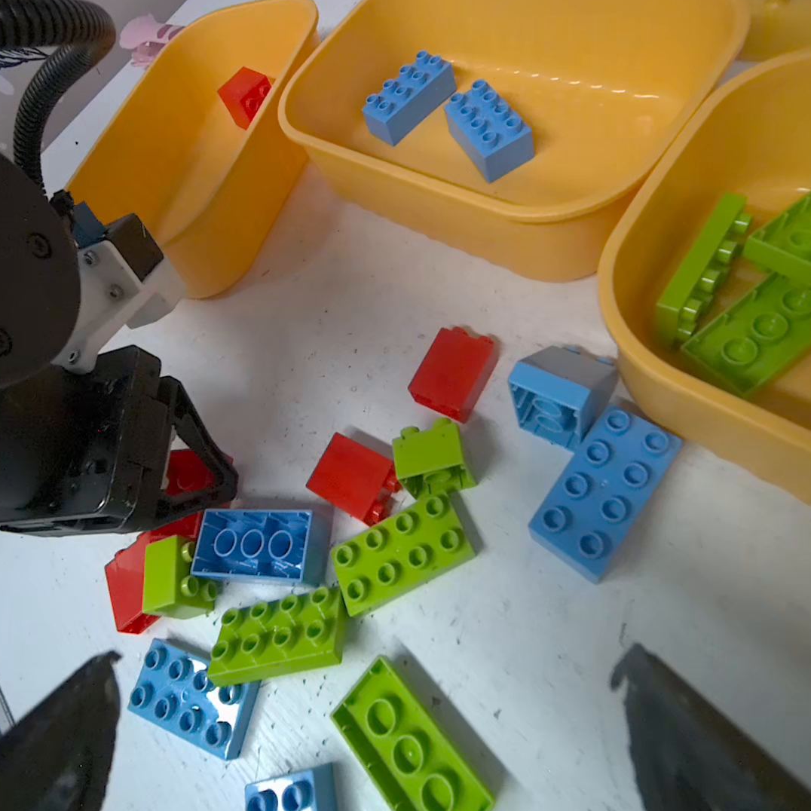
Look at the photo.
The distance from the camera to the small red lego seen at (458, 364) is 0.262 m.
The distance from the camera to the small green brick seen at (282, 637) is 0.228 m.
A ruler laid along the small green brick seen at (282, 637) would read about 0.065 m.
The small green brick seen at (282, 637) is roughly 0.032 m across.
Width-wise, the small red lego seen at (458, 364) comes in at 0.034 m.
